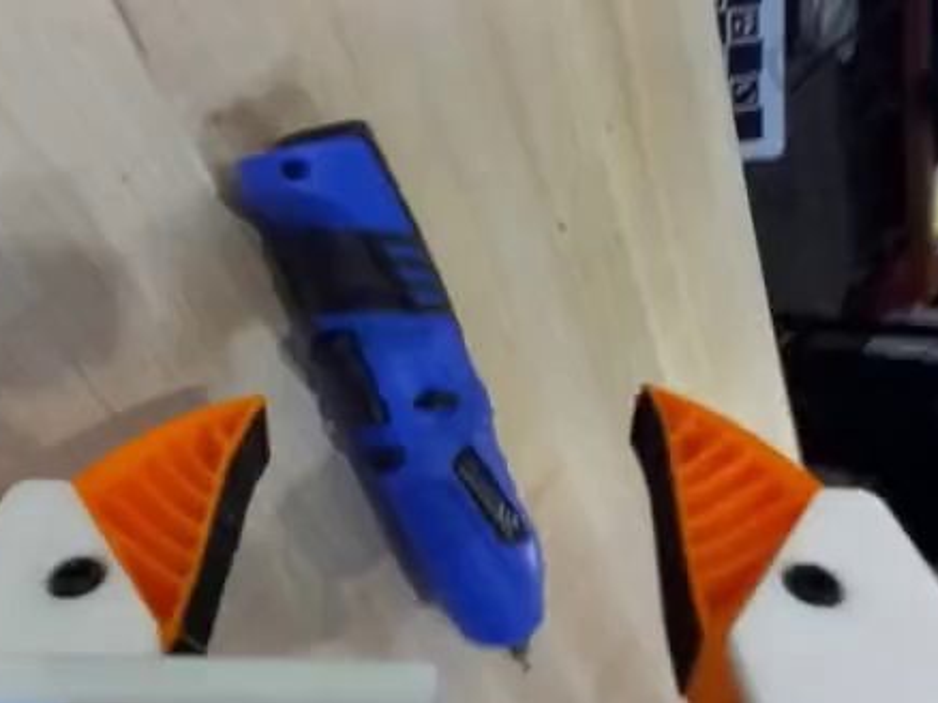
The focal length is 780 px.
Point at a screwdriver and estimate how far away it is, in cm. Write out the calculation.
Position in the image: (395, 376)
Edge pixels: (328, 425), (471, 367)
Span in the image = √((471 - 328)² + (425 - 367)²) = 154 px
Actual span ≈ 5.1 cm
Distance from the camera = focal length × actual span / span in the image = 780 × 5.1 / 154 = 25.8 cm
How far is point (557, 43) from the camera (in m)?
0.33
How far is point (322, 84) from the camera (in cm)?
24.8
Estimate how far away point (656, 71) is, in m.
0.39
